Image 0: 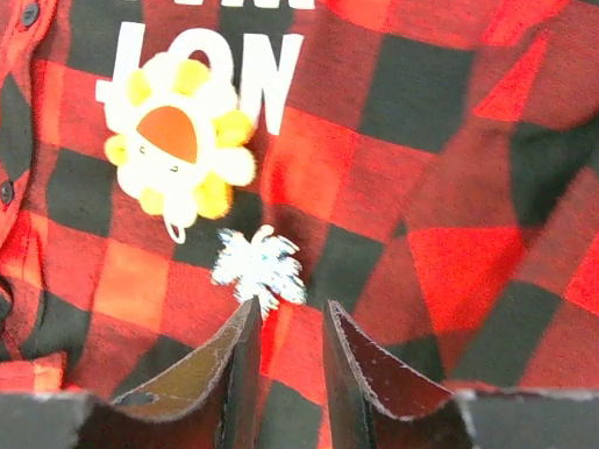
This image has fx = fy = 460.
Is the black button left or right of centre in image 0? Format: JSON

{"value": "left"}

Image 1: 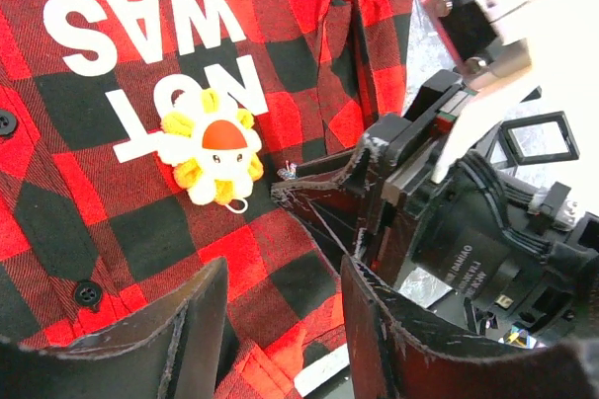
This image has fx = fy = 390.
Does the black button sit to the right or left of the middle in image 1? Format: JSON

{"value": "left"}

